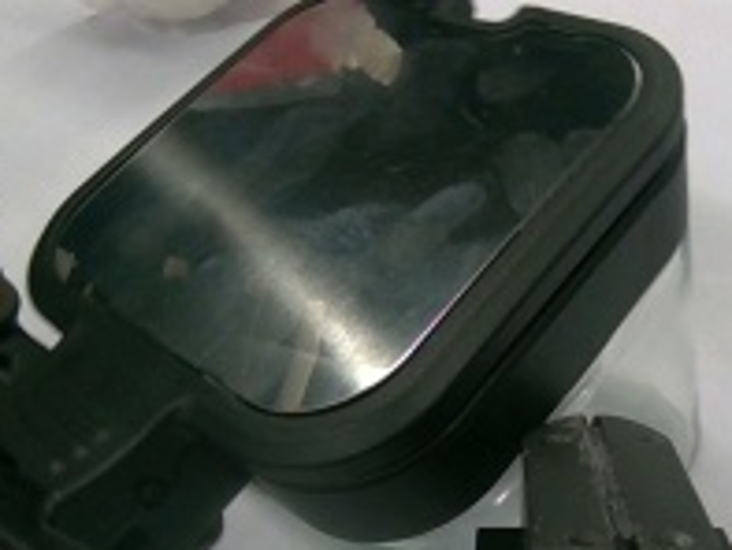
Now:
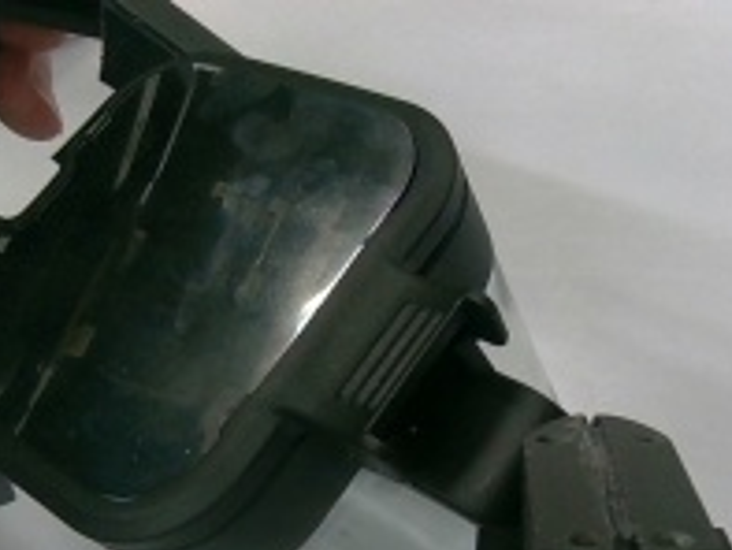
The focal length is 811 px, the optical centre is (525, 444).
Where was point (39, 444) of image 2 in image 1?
moved
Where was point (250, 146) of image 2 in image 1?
moved
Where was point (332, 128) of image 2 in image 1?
moved
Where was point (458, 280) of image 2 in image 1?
moved
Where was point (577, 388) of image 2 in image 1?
out of view
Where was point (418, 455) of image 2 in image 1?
moved
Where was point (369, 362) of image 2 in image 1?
moved
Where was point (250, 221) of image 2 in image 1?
moved
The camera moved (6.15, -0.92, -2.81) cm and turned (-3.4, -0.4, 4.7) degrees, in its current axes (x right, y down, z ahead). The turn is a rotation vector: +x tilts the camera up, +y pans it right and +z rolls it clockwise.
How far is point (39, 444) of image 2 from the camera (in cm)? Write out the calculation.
Match in image 1: it moved, so can't triangulate
Depth: about 11.2 cm
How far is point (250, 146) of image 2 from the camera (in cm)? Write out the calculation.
Match in image 1: it moved, so can't triangulate
Depth: about 11.8 cm
